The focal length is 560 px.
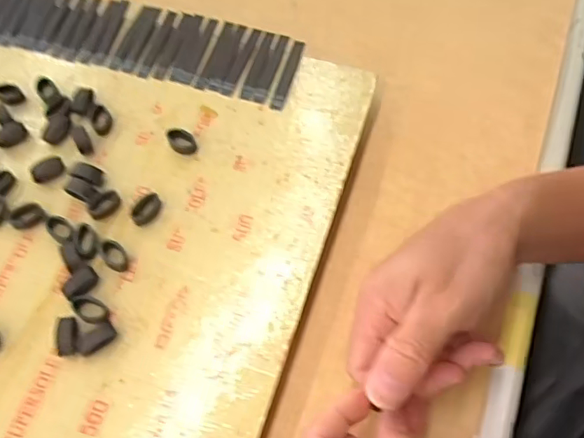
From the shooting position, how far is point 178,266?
344mm

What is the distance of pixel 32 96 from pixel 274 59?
17.6 centimetres

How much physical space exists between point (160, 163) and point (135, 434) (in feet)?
0.563

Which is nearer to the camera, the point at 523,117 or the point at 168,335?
the point at 168,335

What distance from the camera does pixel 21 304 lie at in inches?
13.21

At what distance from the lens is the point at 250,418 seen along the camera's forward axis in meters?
0.303

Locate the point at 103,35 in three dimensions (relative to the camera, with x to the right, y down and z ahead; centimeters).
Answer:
(-14.3, -14.0, 42.7)

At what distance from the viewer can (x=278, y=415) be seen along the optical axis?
0.320 metres

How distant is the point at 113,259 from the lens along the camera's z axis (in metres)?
0.340

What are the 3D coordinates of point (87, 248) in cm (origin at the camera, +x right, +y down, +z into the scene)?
(-12.4, 1.8, 34.3)

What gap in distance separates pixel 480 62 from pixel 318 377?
26.2 cm

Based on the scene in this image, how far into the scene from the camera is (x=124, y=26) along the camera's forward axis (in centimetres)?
42.8

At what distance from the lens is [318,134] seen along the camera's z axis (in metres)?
0.382

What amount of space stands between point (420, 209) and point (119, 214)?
198 millimetres

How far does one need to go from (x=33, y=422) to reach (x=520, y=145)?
349 millimetres

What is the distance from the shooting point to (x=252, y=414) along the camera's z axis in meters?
0.304

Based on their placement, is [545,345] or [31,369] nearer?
[31,369]

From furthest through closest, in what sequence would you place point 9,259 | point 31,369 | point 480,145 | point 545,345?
point 545,345 → point 480,145 → point 9,259 → point 31,369

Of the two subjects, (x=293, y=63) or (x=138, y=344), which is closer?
(x=138, y=344)

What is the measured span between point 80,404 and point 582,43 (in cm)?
43.4

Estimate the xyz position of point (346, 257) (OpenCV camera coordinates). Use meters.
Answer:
(0.035, 0.025, 0.364)

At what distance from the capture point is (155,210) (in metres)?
0.359

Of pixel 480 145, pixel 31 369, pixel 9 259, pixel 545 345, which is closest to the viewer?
pixel 31 369
